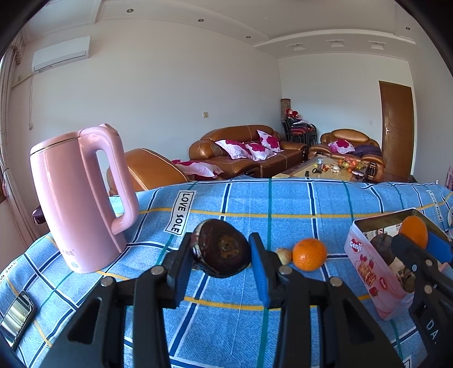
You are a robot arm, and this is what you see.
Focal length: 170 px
Does sliding the tall pink kettle at [85, 228] across to the dark wrinkled fruit at [220, 250] bring it closer to the camera or take it farther from the camera?
Answer:
closer
Someone wants to drag the tall pink kettle at [85, 228] to the dark wrinkled fruit at [220, 250]. Do they drag it right or left in the picture?
Answer:
right
With the gripper camera view in mind, would the dark wrinkled fruit at [220, 250] be narrower than 2.5 cm?
Answer:
No.
